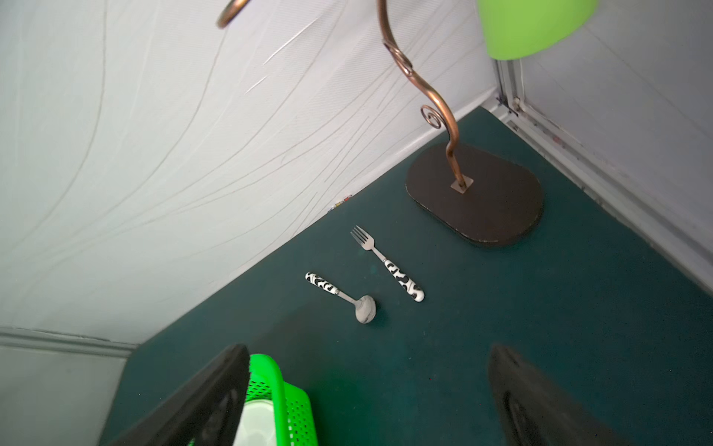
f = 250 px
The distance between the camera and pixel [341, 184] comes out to 0.558 meters.
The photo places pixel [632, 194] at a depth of 0.299 meters.
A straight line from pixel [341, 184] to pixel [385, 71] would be 0.228 meters long.
